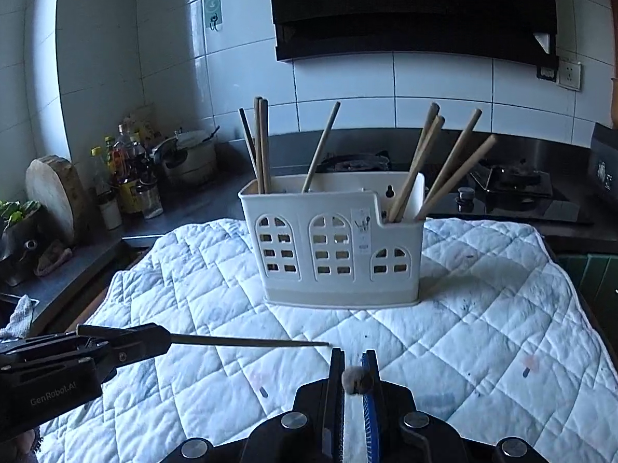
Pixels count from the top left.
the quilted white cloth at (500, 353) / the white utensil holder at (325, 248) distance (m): 0.214
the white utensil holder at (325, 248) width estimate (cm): 18.6
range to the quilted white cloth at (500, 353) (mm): 295
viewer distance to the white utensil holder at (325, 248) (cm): 33.4
